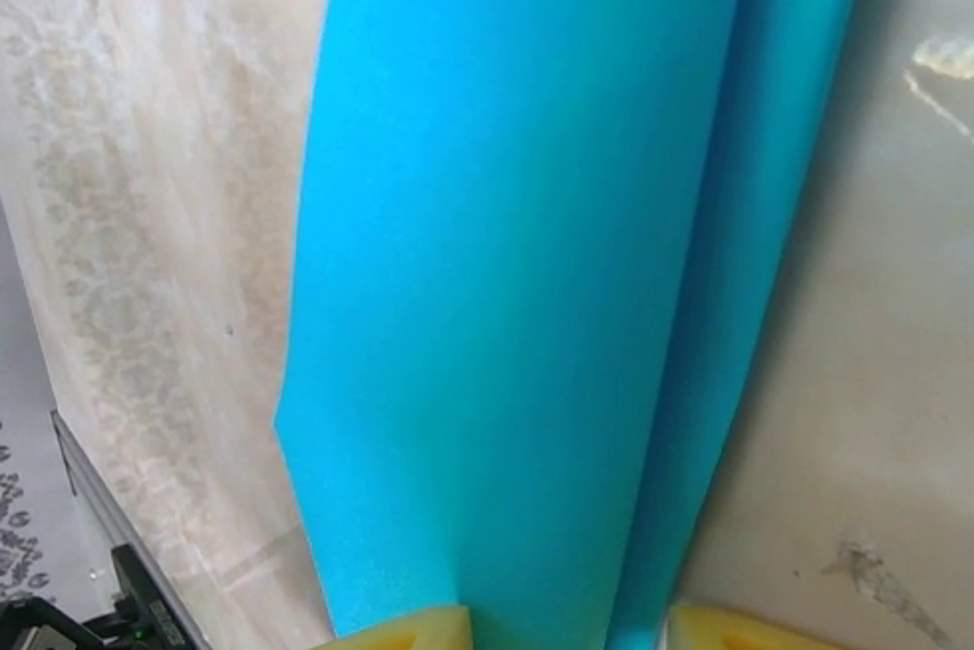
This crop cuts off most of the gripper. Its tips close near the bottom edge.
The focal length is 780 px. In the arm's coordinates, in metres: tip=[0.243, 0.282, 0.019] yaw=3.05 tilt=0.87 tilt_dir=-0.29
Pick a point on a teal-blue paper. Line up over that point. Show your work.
Teal-blue paper: at (533, 14)
Going straight down, the gripper lands at: (585, 634)
Error right in the image ≈ -0.001 m
Error up in the image ≈ 0.069 m
Image right, in the arm's axes = (cos(yaw), sin(yaw)) = (cos(3.05), sin(3.05)) = (-0.996, 0.091)
Image up, in the arm's axes = (-sin(yaw), cos(yaw)) = (-0.091, -0.996)
Move = error right · image right + error up · image up = -0.001 · (-0.996, 0.091) + 0.069 · (-0.091, -0.996) = (-0.005, -0.069) m
New position = tip + move = (0.243, 0.282) + (-0.005, -0.069) = (0.238, 0.213) m
Length of the move = √((-0.005)² + (-0.069)²) = 0.069 m
Lined up already (within 0.02 m)? 0.069 ≥ 0.02, so no
